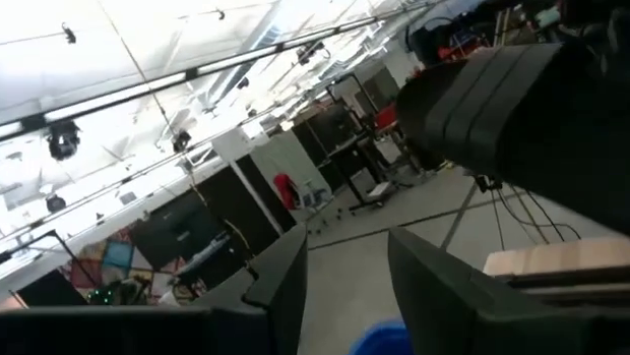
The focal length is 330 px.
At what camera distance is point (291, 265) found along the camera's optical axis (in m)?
0.075

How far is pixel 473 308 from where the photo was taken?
5.8 centimetres

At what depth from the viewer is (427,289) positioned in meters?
0.075

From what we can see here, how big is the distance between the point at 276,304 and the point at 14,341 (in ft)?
0.121

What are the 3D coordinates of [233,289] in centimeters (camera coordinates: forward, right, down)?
(6.4, -1.6, 2.2)

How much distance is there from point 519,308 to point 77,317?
6.4cm

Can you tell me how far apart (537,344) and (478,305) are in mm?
14

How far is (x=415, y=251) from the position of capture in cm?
8.4

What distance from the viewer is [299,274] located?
0.083 meters

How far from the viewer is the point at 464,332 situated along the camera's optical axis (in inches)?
2.37

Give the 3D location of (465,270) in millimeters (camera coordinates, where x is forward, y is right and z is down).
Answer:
(72, 33, 21)

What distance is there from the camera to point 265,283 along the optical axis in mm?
66

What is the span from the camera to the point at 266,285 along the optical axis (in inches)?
2.55

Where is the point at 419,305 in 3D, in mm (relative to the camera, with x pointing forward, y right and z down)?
(80, 26, 31)

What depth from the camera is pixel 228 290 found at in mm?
64

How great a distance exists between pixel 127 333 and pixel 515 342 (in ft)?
0.169
